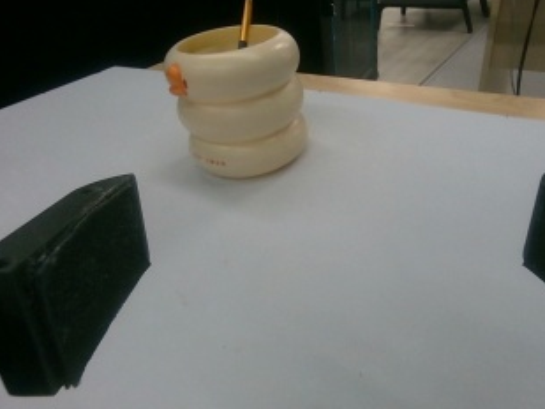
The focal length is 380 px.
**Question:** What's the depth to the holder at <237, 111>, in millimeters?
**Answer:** about 274 millimetres

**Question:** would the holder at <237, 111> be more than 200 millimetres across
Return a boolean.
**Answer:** false

